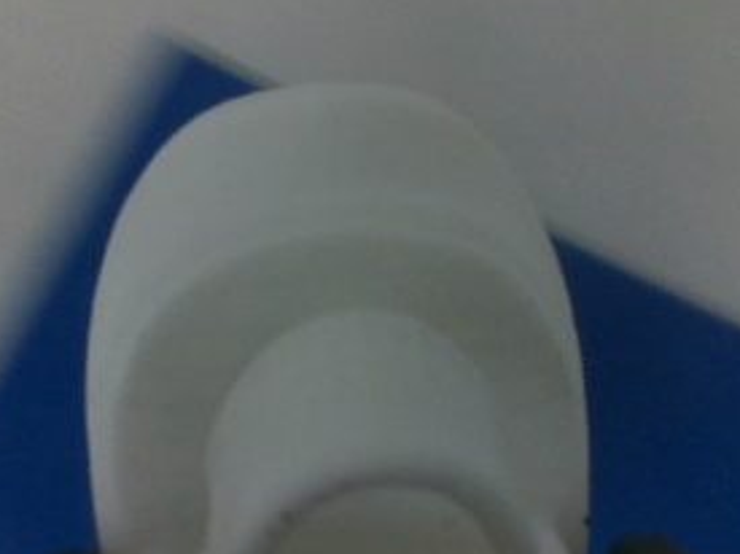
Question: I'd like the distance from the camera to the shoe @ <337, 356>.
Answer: 0.130 meters

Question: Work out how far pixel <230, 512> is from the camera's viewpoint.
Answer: 0.121 meters

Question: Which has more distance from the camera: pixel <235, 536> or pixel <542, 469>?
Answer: Pixel <542, 469>

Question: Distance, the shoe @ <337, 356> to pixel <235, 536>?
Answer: 0.023 meters

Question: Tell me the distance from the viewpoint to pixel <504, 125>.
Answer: 0.192 meters

